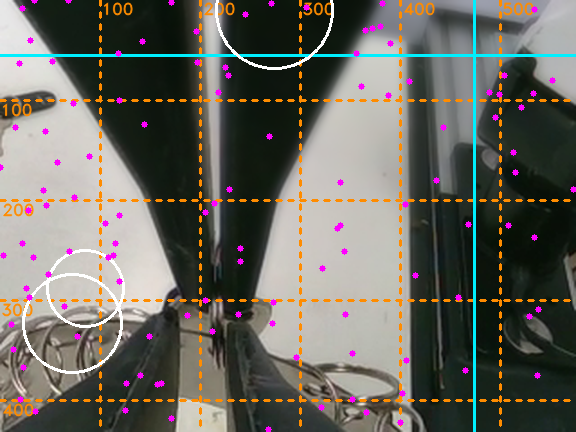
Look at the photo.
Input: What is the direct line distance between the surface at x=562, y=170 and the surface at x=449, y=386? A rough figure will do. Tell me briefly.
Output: approx 14 centimeters
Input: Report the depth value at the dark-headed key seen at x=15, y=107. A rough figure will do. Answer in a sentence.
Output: It's 52 centimeters away.
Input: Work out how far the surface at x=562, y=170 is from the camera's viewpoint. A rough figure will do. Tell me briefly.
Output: Looks like 40 centimeters.
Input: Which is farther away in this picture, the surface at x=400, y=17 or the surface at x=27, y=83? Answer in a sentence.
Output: The surface at x=400, y=17 is farther.
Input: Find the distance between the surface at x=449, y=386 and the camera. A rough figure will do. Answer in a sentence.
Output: I'd say 42 centimeters.
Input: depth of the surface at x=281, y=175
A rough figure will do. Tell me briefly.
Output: Estimated at 11 centimeters.
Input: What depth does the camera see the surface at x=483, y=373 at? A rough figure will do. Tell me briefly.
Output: Estimated at 43 centimeters.
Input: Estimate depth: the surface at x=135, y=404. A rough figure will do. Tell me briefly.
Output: About 9 centimeters from the camera.
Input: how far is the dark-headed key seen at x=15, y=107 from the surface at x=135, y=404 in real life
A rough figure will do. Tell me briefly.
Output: Around 48 centimeters.
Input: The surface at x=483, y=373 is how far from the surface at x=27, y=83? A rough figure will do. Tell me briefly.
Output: About 40 centimeters, straight-line.
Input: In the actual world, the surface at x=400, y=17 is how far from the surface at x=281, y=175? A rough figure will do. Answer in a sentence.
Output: I get 64 centimeters.
